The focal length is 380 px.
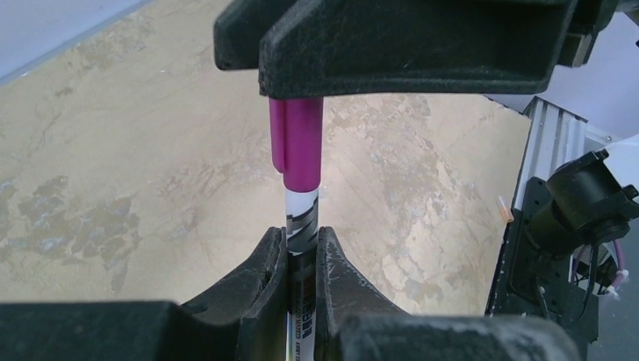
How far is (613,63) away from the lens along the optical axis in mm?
579

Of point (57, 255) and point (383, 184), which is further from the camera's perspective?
point (383, 184)

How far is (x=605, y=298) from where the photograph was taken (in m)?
0.47

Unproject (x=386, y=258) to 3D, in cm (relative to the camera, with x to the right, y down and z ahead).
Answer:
(8.2, 9.5, 46.3)

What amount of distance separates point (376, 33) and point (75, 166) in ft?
1.64

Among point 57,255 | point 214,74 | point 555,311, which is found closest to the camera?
point 57,255

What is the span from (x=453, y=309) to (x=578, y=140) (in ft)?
1.36

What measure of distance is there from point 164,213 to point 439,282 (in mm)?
339

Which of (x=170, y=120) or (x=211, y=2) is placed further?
(x=211, y=2)

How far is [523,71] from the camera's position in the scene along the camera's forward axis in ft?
0.34

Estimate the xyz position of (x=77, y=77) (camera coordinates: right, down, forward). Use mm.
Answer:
(-356, -152, 553)

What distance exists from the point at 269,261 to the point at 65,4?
685 millimetres

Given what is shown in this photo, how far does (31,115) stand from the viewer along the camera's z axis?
0.50 meters

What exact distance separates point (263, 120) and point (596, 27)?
0.48 meters

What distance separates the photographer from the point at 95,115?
519mm

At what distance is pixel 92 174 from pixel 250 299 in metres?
0.47

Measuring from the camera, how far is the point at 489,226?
51.2 cm

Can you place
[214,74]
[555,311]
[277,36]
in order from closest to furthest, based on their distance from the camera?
1. [277,36]
2. [555,311]
3. [214,74]

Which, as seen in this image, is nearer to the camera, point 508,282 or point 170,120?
point 508,282

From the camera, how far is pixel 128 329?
0.03 m

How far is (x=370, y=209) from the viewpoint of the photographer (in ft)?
1.64

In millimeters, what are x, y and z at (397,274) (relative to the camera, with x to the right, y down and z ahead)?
(93, 113, 453)

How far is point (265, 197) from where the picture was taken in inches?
19.13
